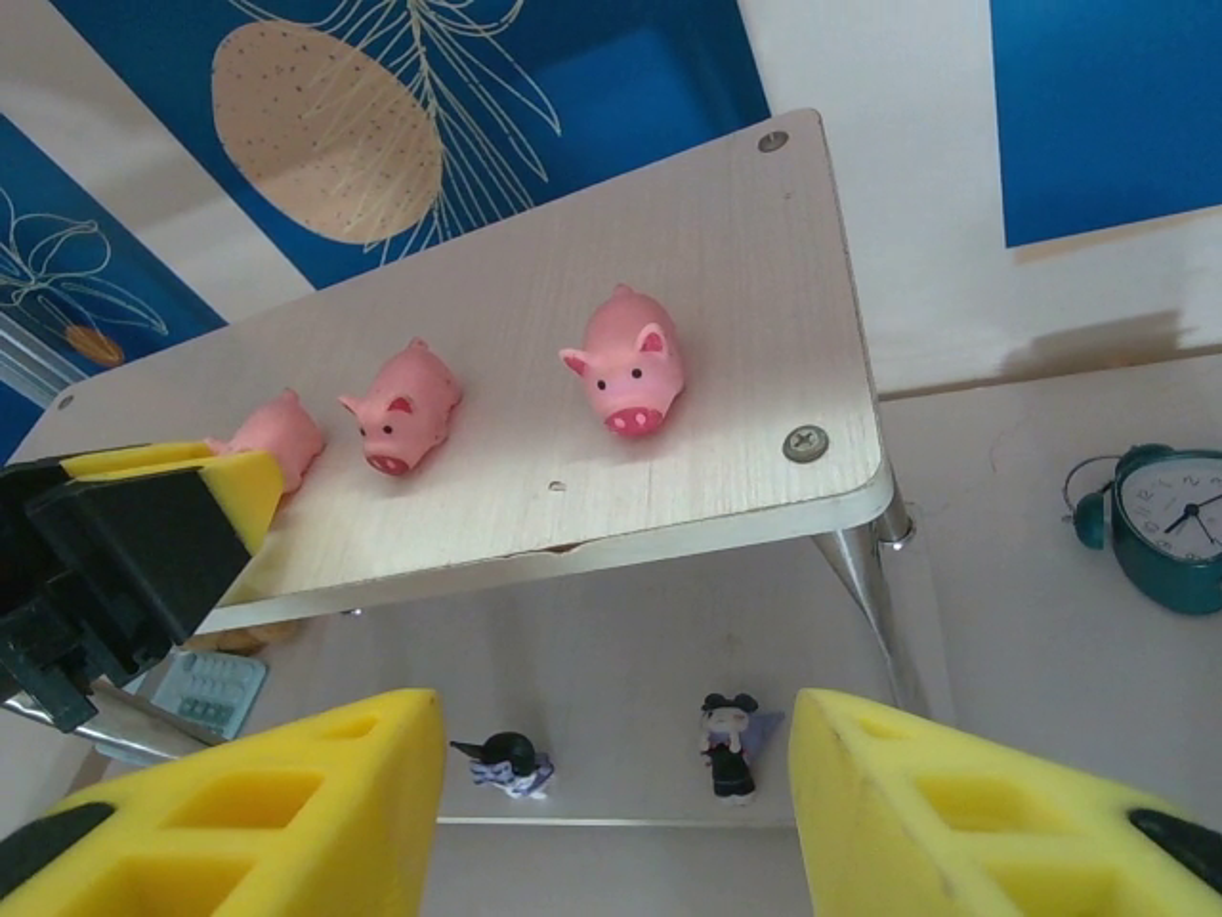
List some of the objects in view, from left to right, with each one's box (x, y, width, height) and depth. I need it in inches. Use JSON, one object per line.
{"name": "pink toy pig", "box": [340, 338, 122, 138], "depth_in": 10.2}
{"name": "small anime figurine", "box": [449, 732, 107, 67], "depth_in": 17.8}
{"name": "pink toy pig", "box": [559, 285, 125, 151], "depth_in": 8.6}
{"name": "small anime figurine", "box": [701, 693, 84, 113], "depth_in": 16.5}
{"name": "teal alarm clock", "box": [1073, 445, 149, 170], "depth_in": 17.5}

